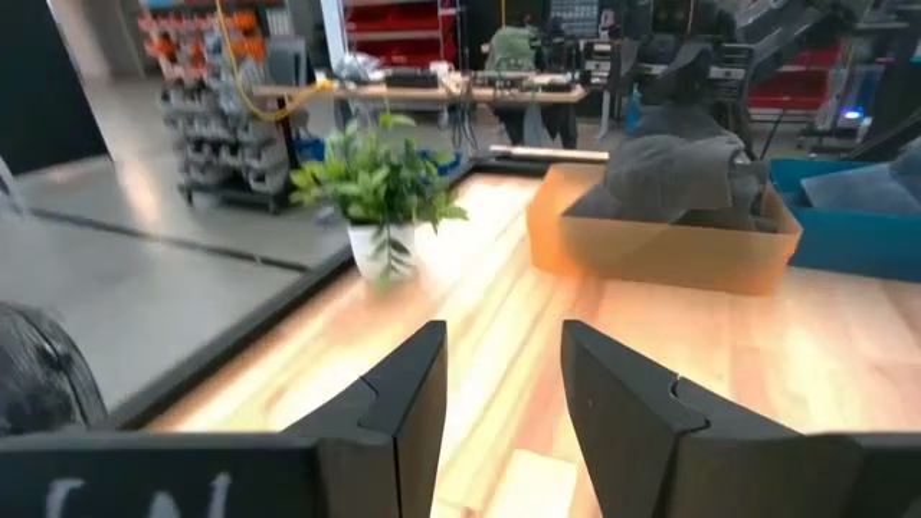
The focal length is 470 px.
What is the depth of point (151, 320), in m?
2.042
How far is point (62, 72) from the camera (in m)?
3.623
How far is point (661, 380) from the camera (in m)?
0.073
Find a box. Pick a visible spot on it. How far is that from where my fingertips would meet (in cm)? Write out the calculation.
Where the fingertips would meet: at (507, 344), depth ≈ 11.0 cm
Box: at (648, 252), depth ≈ 45.9 cm
Forward = object depth - fingertip depth = 45.9 - 11.0 = 34.9 cm
Right of the fingertips ≈ 17.2 cm
Down from the fingertips ≈ -3.0 cm
Total distance = √(forward² + right² + down²) = √(34.9² + 17.2² + (-3.0)²) = 39.0 cm
